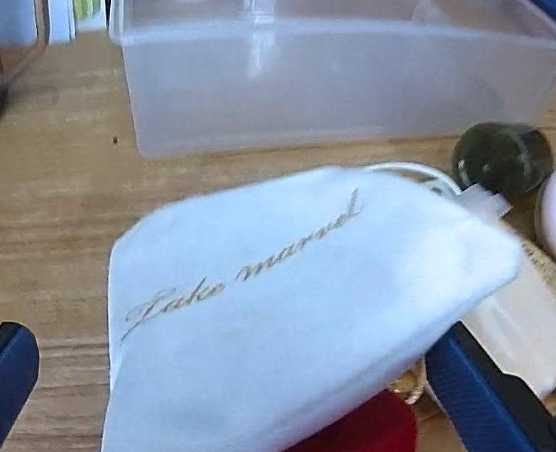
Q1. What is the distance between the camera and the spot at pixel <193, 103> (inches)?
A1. Approximately 7.8 inches.

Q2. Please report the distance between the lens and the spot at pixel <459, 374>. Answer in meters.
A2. Approximately 0.093 meters.

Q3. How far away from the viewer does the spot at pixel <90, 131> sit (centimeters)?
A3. Approximately 23.1 centimeters.

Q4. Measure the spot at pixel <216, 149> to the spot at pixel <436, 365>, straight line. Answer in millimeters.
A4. Approximately 160 millimeters.

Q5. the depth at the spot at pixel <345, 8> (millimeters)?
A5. Approximately 343 millimeters.

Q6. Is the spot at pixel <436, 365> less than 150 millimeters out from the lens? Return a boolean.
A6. True

